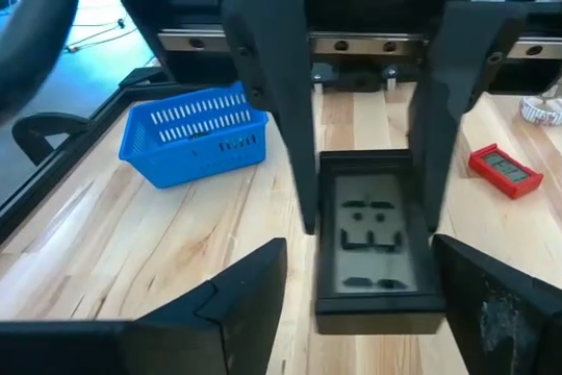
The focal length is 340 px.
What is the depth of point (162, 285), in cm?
28.7
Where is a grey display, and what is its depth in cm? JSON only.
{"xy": [515, 175], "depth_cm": 32.4}
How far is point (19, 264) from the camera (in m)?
0.319
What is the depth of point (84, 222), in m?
0.352
